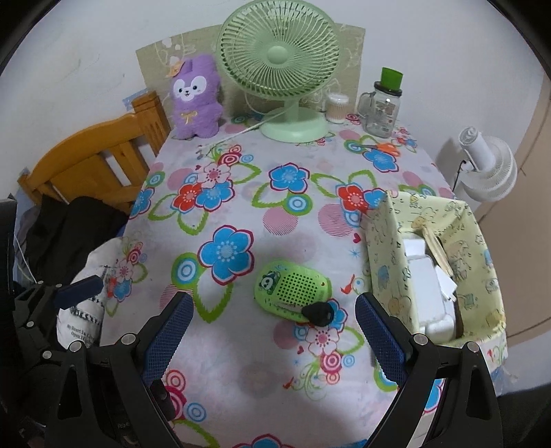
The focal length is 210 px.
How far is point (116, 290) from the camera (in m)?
0.277
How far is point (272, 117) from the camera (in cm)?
45.7
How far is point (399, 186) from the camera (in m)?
0.368
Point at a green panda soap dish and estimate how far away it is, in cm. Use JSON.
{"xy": [291, 291], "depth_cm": 26.8}
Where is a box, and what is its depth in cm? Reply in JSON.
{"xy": [402, 212], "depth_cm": 24.7}
